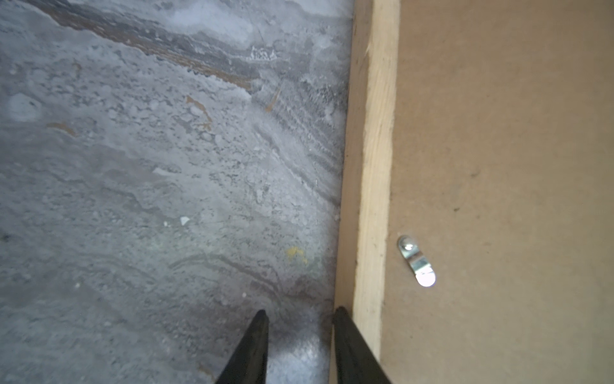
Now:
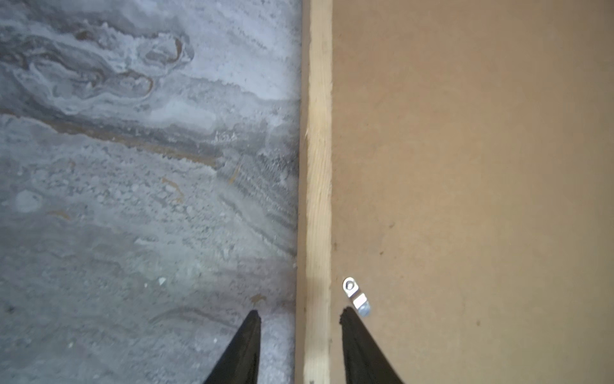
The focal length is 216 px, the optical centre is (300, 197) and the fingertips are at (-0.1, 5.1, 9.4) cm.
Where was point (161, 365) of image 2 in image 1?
[181, 317]
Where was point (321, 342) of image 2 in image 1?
[373, 302]
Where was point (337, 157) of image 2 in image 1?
[399, 86]
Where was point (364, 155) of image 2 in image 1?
[437, 81]
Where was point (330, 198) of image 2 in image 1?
[392, 133]
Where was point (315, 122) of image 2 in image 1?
[379, 36]
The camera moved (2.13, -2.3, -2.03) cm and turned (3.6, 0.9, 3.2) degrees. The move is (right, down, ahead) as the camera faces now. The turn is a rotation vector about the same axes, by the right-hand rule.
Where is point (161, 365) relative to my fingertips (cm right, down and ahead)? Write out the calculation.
Same point in image 1: (181, 317)
Lens distortion: small, but non-square pixels can throw off triangulation
Estimated depth ≈ 11.1 cm
Right of the camera ≈ -7.2 cm
Down from the camera ≈ 8.1 cm
From the fingertips = (right, down, depth) − fingertips = (-7.2, 8.1, 11.1) − (-0.1, 5.1, 9.4) = (-7.1, 3.0, 1.7) cm
Would closing now pinch that exact spot? no
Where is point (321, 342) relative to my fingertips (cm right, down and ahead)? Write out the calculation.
Same point in image 1: (373, 302)
Lens distortion: small
Without the rotation = (373, 302) rotated by (-3.6, -0.9, -3.2) degrees = (378, 314)
Disparity in x = 378 − 321 = 57 px
Pixels from centre = 378 − 300 = 78 px
Depth = (focal length × move right − pixels from centre × move ahead) ÷ disparity = (216 × 2.13 − 78 × (-2.03)) ÷ 57 = (460.08 − (-158.34)) ÷ 57 = 618.42 ÷ 57 = 10.8 cm
Right of the camera ≈ 1.1 cm
Down from the camera ≈ 6.8 cm
From the fingertips = (right, down, depth) − fingertips = (1.1, 6.8, 10.8) − (-0.1, 5.1, 9.4) = (1.2, 1.7, 1.4) cm
Would closing now pinch that exact spot? no
